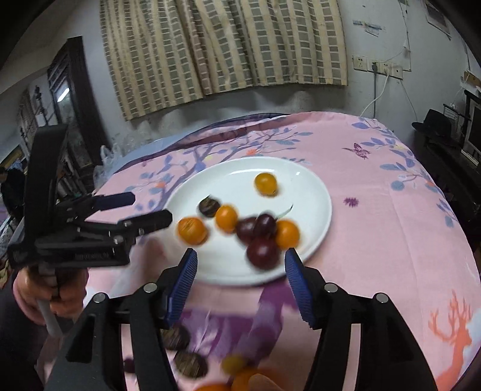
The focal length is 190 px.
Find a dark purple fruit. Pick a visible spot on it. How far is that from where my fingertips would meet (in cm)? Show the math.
Where the fingertips would meet: at (243, 256), depth ≈ 12.9 cm
Dark purple fruit: at (263, 251), depth ≈ 18.7 cm
Ahead = object depth - fingertip depth = 18.7 - 12.9 = 5.8 cm
Right of the fingertips ≈ 2.1 cm
Down from the fingertips ≈ 1.2 cm
Straight-line distance = sqrt(ahead^2 + right^2 + down^2) = sqrt(5.8^2 + 2.1^2 + 1.2^2) = 6.3 cm
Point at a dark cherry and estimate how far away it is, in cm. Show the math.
Position in the image: (264, 227)
Edges: (264, 236), (265, 213)
Size in pixels = sqrt((265 - 264)^2 + (236 - 213)^2) = 23 px
Physical size ≈ 2.5 cm
Distance = focal length * physical size / size in pixels = 190 * 2.5 / 23 = 20.7 cm
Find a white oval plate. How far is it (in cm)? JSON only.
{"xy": [228, 181], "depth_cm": 35.4}
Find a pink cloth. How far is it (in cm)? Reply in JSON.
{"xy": [396, 239], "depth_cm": 18.5}
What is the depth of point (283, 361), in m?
0.129
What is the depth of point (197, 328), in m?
0.171
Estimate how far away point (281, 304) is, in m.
0.178
